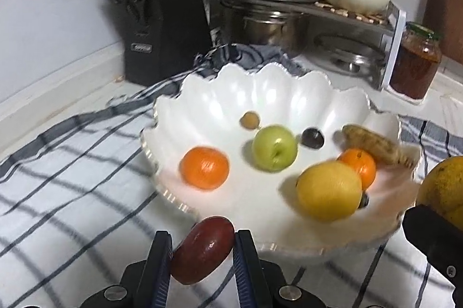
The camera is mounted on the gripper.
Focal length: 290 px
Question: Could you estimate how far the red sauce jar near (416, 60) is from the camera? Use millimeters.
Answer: about 409 mm

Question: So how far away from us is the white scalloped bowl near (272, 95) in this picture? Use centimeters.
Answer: about 37.5 cm

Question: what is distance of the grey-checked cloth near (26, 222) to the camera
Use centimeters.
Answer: about 26.4 cm

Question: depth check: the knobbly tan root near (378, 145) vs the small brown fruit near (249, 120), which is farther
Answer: the small brown fruit

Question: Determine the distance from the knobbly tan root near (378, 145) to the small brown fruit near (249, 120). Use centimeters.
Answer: about 16.1 cm

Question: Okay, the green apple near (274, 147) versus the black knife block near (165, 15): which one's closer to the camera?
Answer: the green apple

